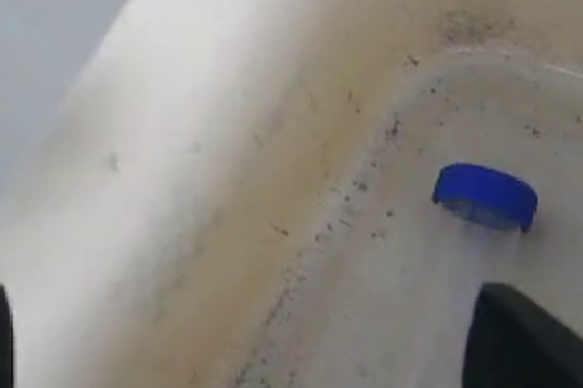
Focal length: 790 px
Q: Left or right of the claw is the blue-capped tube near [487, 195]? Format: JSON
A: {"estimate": "right"}
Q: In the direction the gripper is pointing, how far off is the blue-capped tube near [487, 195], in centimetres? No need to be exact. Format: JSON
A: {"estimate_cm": 16}
